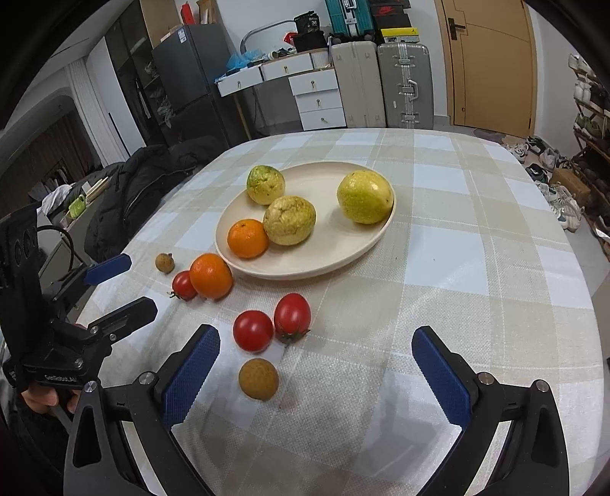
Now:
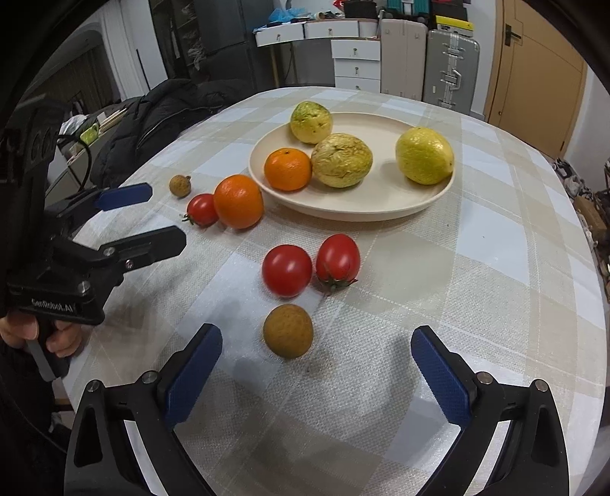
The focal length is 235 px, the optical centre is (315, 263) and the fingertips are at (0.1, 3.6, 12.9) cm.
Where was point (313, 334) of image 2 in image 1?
[279, 379]
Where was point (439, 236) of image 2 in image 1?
[387, 272]
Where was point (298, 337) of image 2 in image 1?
[263, 383]
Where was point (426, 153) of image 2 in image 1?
[361, 197]
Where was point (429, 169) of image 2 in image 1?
[368, 211]
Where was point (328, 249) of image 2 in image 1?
[281, 309]
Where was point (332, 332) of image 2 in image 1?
[295, 374]
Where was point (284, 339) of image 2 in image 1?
[253, 385]
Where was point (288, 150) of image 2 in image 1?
[244, 222]
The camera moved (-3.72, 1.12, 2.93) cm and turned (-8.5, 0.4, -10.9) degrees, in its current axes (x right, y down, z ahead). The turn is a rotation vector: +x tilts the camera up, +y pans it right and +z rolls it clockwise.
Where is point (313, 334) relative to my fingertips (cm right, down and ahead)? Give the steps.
Same point in image 1: (279, 379)
Lens distortion: too large to triangulate
Depth by eye ≈ 12.0 cm
Right of the camera ≈ -0.1 cm
Down from the camera ≈ 3.8 cm
From the fingertips = (right, down, depth) − fingertips = (-0.1, 3.8, 12.0) − (0.1, 3.6, 12.9) = (-0.2, 0.2, -0.9) cm
Between the fingers? yes
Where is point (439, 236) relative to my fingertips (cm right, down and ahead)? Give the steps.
Same point in image 1: (387, 272)
Lens distortion: too large to triangulate
Depth by eye ≈ 16.7 cm
Right of the camera ≈ 9.8 cm
Down from the camera ≈ -2.1 cm
From the fingertips = (right, down, depth) − fingertips = (9.8, -2.1, 16.7) − (0.1, 3.6, 12.9) = (9.7, -5.7, 3.8) cm
Between the fingers? no
